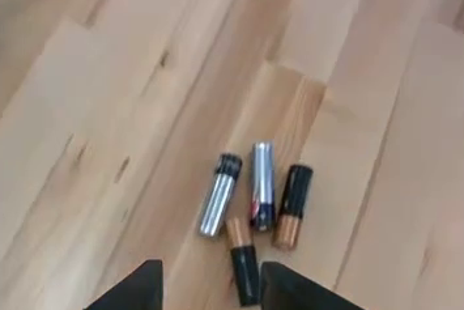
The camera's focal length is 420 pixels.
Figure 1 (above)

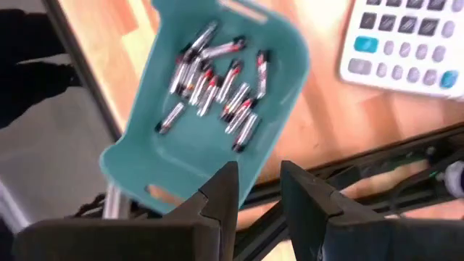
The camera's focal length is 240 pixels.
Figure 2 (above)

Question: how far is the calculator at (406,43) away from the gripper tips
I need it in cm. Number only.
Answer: 22.0

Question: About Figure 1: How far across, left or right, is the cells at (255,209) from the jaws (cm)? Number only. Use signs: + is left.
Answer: -3.5

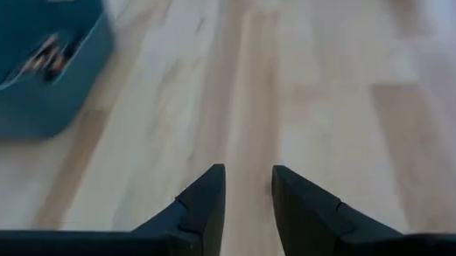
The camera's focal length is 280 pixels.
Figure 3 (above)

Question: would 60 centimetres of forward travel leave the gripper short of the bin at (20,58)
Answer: No

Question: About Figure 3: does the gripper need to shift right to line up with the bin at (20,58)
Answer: No

